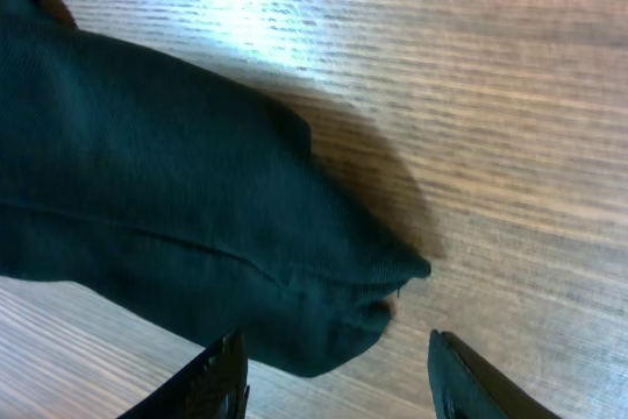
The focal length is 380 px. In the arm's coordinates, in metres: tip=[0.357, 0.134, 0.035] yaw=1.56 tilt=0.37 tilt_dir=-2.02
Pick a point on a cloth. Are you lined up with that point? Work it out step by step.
Cloth: at (208, 257)
Spot straight below the gripper: (382, 283)
Error right in the image ~ -0.066 m
Error up in the image ~ 0.002 m
Image right, in the arm's axes = (cos(yaw), sin(yaw)) = (cos(1.56), sin(1.56)) = (0.011, 1.000)
Image up, in the arm's axes = (-sin(yaw), cos(yaw)) = (-1.000, 0.011)
Move = error right * image right + error up * image up = -0.066 * (0.011, 1.000) + 0.002 * (-1.000, 0.011) = (-0.003, -0.066) m
Goal = tip + move = (0.357, 0.134) + (-0.003, -0.066) = (0.354, 0.068) m
Distance to move = sqrt((-0.003)**2 + (-0.066)**2) = 0.066 m
Lined up (within 0.02 m)? 0.066 >= 0.02, so no
